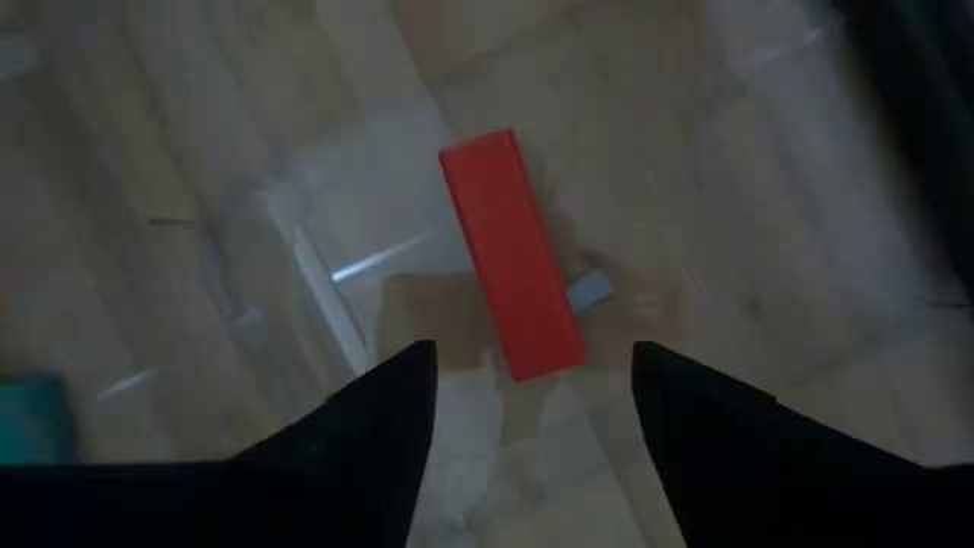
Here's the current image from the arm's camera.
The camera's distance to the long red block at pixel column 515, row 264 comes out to 14.8 centimetres.
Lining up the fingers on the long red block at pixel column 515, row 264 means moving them 0.3 centimetres to the left and 0.7 centimetres up.
